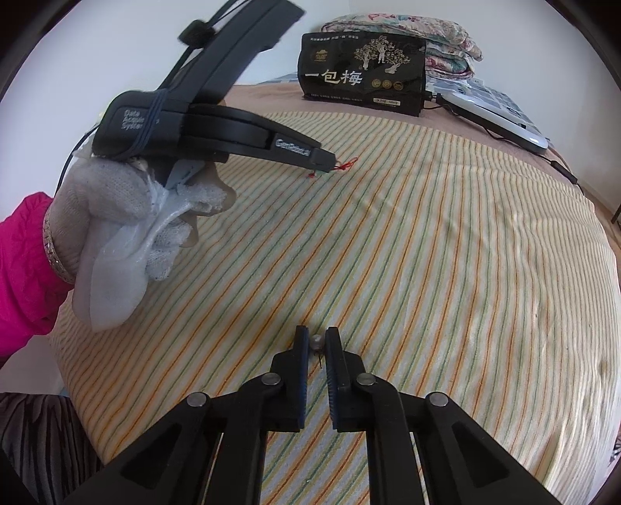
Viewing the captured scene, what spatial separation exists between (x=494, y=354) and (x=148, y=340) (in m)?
0.23

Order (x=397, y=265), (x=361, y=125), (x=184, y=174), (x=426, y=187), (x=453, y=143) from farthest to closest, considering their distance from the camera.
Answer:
1. (x=361, y=125)
2. (x=453, y=143)
3. (x=426, y=187)
4. (x=397, y=265)
5. (x=184, y=174)

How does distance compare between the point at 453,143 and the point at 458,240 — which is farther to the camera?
the point at 453,143

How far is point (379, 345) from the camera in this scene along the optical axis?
0.12 meters

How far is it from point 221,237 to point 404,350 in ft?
0.50

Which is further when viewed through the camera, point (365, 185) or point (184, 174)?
point (365, 185)

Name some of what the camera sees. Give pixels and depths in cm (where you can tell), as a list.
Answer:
- blanket (427, 253): 15.1 cm
- small pearl earring (315, 342): 12.3 cm
- red cord (346, 166)

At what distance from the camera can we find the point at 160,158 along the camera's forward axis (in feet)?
0.25

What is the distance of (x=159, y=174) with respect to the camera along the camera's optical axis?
8.0cm

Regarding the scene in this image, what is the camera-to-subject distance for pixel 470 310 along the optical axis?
12.4 centimetres

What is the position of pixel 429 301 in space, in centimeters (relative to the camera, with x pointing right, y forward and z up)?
(7.2, 13.2, -1.9)

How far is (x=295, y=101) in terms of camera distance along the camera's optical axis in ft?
1.28

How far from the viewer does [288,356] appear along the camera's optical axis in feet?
0.30

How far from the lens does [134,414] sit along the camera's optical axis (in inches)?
4.02

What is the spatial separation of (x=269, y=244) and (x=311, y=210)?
4.5 centimetres

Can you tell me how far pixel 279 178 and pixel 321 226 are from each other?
0.08 m

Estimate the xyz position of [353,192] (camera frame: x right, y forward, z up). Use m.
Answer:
(0.035, 0.192, 0.064)

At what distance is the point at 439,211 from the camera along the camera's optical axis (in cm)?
17.1
